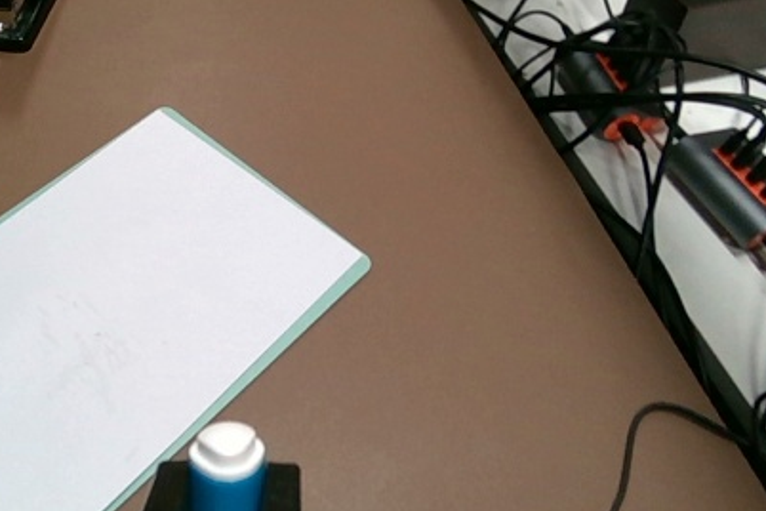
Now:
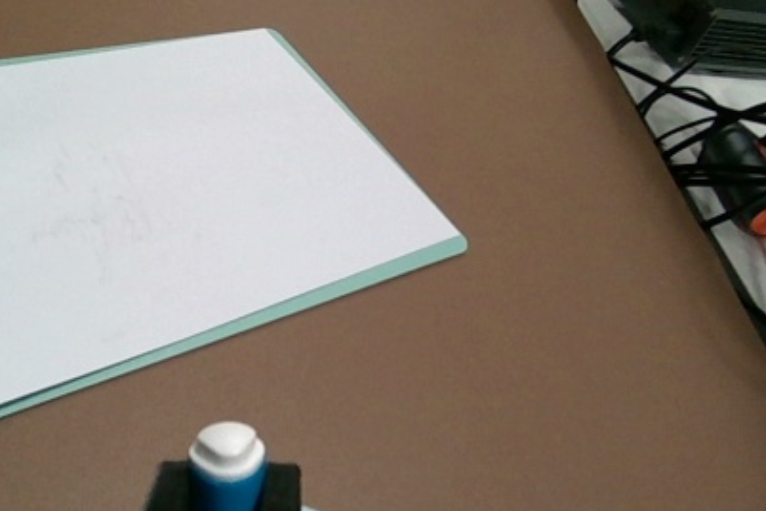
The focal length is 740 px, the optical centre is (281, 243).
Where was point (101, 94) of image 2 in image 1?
[52, 240]
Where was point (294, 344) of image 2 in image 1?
[260, 405]
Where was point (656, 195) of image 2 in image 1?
[520, 140]
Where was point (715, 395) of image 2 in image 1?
[584, 319]
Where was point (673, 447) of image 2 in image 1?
[554, 378]
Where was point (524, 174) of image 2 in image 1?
[406, 167]
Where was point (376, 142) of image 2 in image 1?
[278, 190]
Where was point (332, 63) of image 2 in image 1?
[224, 120]
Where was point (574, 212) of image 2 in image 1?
[453, 189]
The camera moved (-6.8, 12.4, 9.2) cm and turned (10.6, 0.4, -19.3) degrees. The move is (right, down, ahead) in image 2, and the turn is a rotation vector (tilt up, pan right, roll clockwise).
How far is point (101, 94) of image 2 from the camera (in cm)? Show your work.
Same point in image 1: (52, 240)
Lens distortion: small
With the camera's turn undone = (52, 240) rotated by (-10.6, -0.4, 19.3) degrees = (36, 298)
Shift in y = 298 - 94 = 204 px
Pixels from centre = 298 - 243 = 55 px
Depth = (focal length * move down - pixels from centre * move ahead) / shift = (740 * 12.4 - 55 * 9.2) / 204 = (9176 - 506) / 204 = 8670 / 204 = 42.5 cm
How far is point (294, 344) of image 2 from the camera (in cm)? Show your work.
Same point in image 1: (260, 405)
Lens distortion: small
With the camera's turn undone = (260, 405) rotated by (-10.6, -0.4, 19.3) degrees = (174, 535)
Shift in y = 535 - 344 = 191 px
Pixels from centre = 535 - 243 = 292 px
Depth = (focal length * move down - pixels from centre * move ahead) / shift = (740 * 12.4 - 292 * 9.2) / 191 = (9176 - 2686.4) / 191 = 6489.6 / 191 = 34.0 cm
